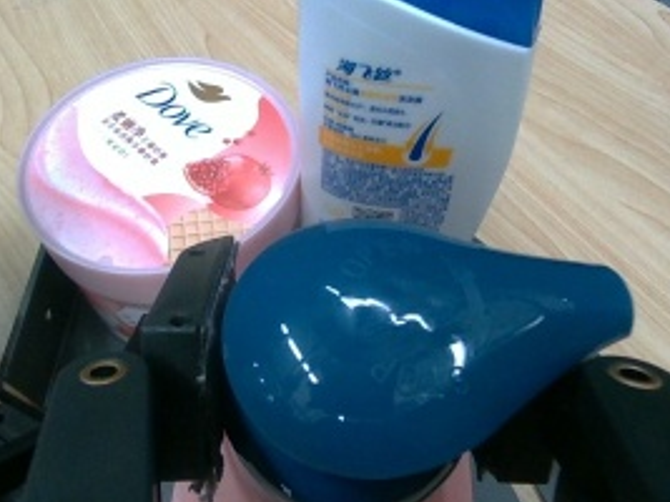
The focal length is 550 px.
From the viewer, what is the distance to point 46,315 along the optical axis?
7.83 inches

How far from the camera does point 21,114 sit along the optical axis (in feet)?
0.939

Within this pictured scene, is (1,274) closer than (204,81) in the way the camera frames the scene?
No

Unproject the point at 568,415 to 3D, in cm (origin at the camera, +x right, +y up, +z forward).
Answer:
(3.1, -2.2, 7.7)

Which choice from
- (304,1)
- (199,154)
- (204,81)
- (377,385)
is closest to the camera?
(377,385)

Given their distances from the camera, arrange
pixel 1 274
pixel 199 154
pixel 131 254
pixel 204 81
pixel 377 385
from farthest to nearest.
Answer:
pixel 1 274 → pixel 204 81 → pixel 199 154 → pixel 131 254 → pixel 377 385

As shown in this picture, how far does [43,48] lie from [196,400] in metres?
0.323

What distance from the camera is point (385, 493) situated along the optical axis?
75mm

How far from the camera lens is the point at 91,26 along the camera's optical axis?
32.9cm

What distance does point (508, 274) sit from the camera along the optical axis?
7.3 cm

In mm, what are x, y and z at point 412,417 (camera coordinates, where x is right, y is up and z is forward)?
(9, -20, 65)

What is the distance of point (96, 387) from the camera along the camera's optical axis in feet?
0.215

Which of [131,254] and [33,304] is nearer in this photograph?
[131,254]

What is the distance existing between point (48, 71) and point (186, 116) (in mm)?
176

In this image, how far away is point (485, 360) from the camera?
6.8cm

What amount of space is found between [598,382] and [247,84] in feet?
0.536

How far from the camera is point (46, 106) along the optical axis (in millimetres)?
290

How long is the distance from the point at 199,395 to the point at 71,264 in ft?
0.344

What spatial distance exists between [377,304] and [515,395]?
2.1cm

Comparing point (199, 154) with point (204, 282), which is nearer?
point (204, 282)

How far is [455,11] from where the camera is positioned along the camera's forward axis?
0.365 ft

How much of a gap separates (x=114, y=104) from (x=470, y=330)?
0.551 feet

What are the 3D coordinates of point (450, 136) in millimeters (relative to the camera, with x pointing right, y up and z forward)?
(28, 28, 137)
